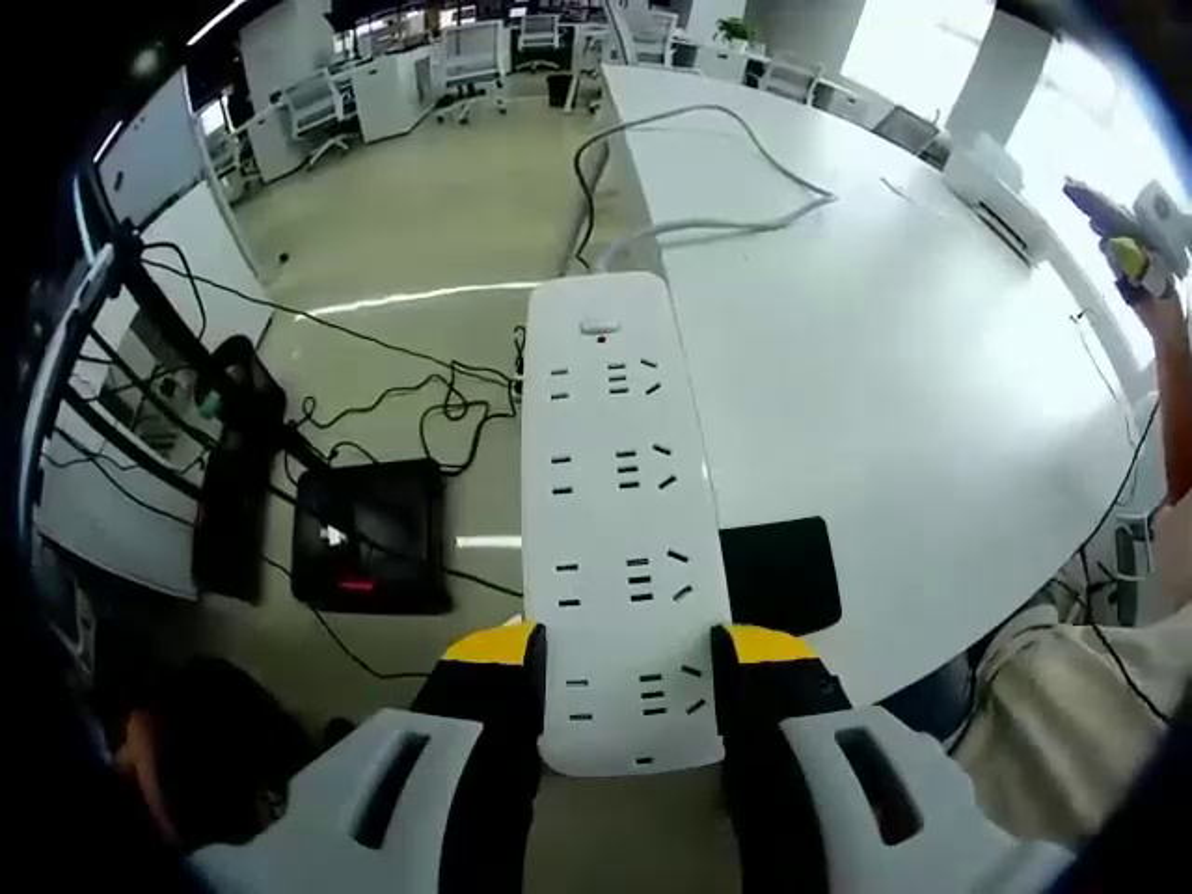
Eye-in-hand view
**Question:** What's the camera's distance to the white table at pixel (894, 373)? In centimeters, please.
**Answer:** Estimated at 21.6 cm.

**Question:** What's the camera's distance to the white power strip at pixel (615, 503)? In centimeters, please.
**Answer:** Estimated at 14.2 cm.

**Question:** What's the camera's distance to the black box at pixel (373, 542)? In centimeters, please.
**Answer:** Estimated at 74.3 cm.

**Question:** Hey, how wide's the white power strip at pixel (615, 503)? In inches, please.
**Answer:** That'd be about 2.8 in.

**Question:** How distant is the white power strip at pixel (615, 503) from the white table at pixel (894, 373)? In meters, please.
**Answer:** Somewhere around 0.214 m.

